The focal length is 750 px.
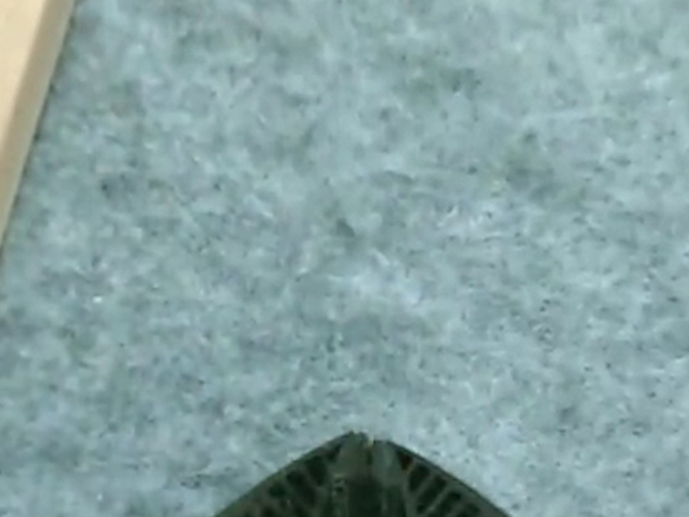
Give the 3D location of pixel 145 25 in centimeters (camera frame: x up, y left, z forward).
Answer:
(3.9, 3.4, 13.5)

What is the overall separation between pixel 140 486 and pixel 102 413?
0.01 metres

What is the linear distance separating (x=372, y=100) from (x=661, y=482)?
8.4cm

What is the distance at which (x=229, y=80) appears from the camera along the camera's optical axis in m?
0.13

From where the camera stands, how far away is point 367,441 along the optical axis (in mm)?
122

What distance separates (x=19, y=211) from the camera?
5.19 inches

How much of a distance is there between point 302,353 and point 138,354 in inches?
1.06

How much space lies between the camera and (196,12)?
13.5 centimetres

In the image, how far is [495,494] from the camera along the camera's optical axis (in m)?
0.12

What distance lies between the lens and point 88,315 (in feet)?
0.42

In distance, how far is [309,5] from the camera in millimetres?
135

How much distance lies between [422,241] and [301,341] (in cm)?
2.7

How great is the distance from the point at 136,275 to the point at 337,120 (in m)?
0.04

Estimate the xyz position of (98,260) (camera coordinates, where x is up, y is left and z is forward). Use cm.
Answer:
(0.0, 4.1, 13.0)

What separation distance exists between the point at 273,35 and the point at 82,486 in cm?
8.2

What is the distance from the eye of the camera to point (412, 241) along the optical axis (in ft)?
0.43

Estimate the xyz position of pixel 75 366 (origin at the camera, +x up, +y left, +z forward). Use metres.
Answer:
(-0.018, 0.044, 0.128)

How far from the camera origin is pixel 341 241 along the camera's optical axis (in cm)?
13.0
